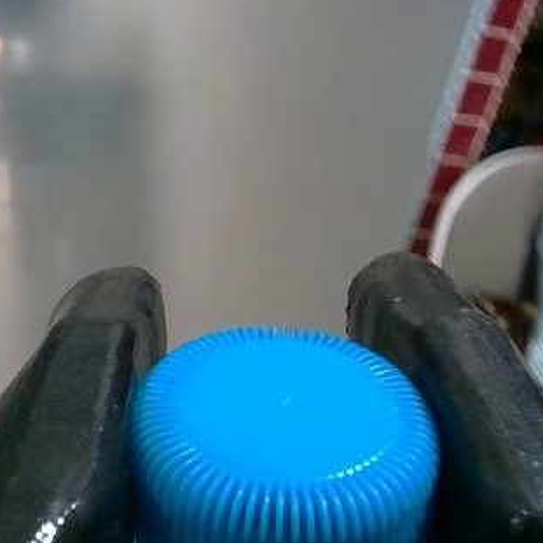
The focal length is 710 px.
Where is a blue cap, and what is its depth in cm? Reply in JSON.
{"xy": [285, 453], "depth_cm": 6.3}
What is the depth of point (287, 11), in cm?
28.2
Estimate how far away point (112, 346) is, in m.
0.075
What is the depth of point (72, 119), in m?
0.277
